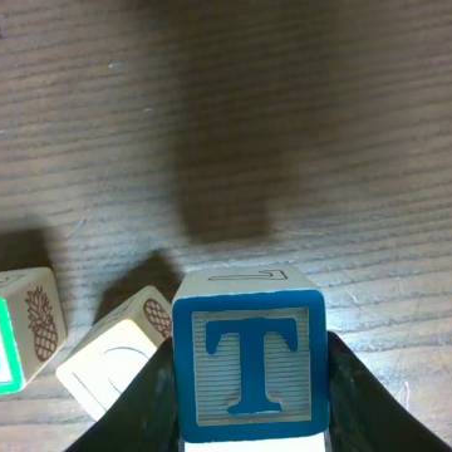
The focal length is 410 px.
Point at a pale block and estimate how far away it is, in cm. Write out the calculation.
Location: (114, 358)
Endpoints: (74, 398), (163, 298)
Apparent span = sqrt((163 - 74)^2 + (398 - 298)^2) = 134 px
True span: about 4.0 cm
Distance = focal length * true span / apparent span = 410 * 4.0 / 134 = 12.2 cm
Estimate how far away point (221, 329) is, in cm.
7.8
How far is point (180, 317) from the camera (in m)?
0.077
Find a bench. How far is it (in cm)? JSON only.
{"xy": [450, 150], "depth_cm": 13.6}
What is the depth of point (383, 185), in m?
0.138
